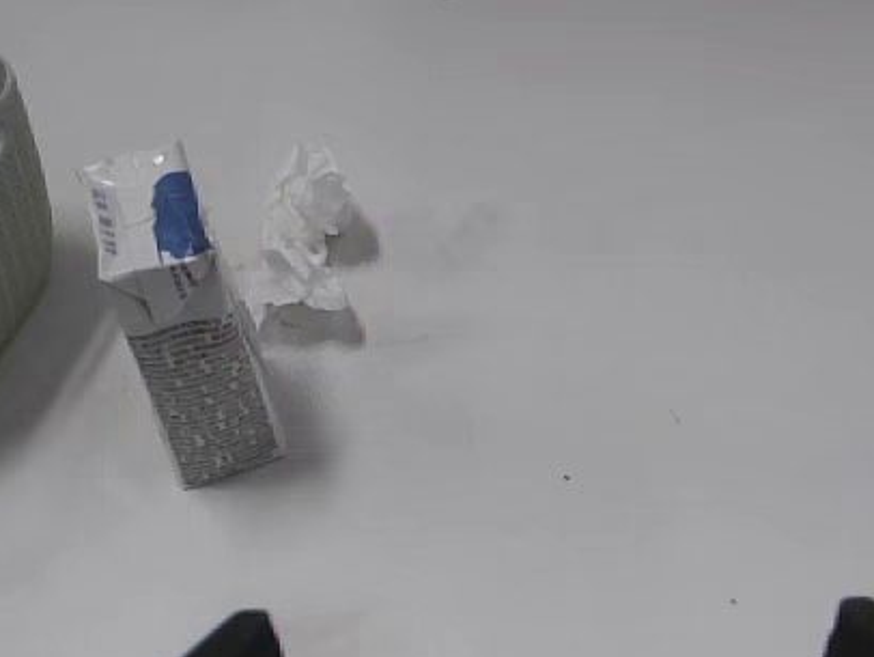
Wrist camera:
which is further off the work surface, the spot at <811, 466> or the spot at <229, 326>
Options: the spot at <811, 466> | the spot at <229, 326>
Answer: the spot at <229, 326>
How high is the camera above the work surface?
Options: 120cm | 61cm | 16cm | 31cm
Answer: 31cm
